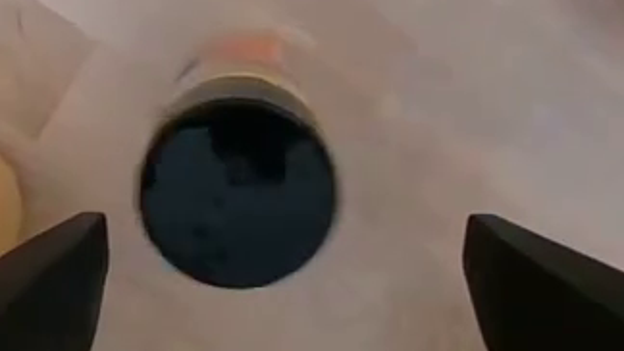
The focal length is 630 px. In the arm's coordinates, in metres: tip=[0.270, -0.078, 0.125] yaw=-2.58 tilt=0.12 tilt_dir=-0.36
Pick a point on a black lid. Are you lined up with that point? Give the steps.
Black lid: at (237, 195)
Going straight down, the gripper lands at: (286, 186)
Error right in the picture: about -0.010 m
Error up in the picture: about -0.002 m
Picture right, in the arm's axes = (cos(yaw), sin(yaw)) = (cos(-2.58), sin(-2.58)) = (-0.846, -0.533)
Picture up, in the arm's axes = (-sin(yaw), cos(yaw)) = (0.533, -0.846)
Move = error right * picture right + error up * picture up = -0.010 * (-0.846, -0.533) + (-0.002) * (0.533, -0.846) = (0.007, 0.007) m
Target = tip + move = (0.270, -0.078) + (0.007, 0.007) = (0.277, -0.071) m
Distance to move = sqrt(0.007^2 + 0.007^2) = 0.010 m
Lined up (within 0.02 m)? 0.010 < 0.02, so yes
